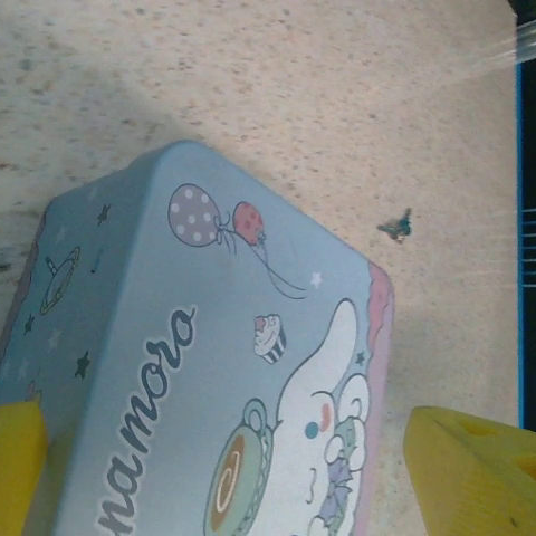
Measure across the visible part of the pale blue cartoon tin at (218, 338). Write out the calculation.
Real size ≈ 14.6 cm
Endpoints: (1, 338), (389, 338)
Size in pixels = 389 - 1 = 388 px
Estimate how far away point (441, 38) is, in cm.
42.5
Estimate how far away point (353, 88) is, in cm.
30.9
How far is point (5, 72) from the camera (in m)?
0.152
